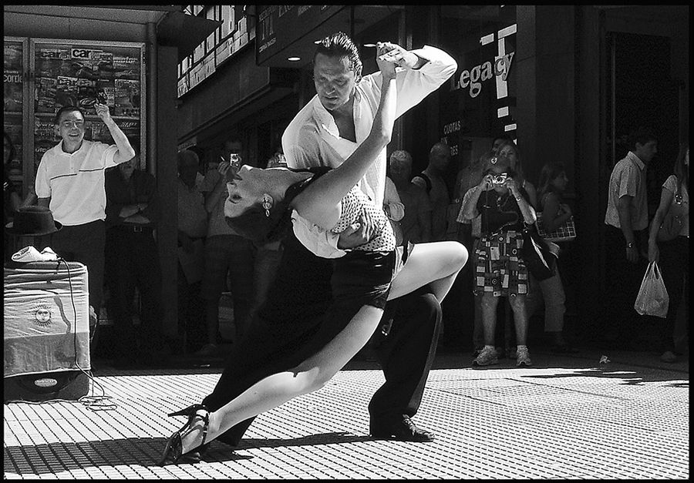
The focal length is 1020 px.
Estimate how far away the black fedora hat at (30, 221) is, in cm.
644.5
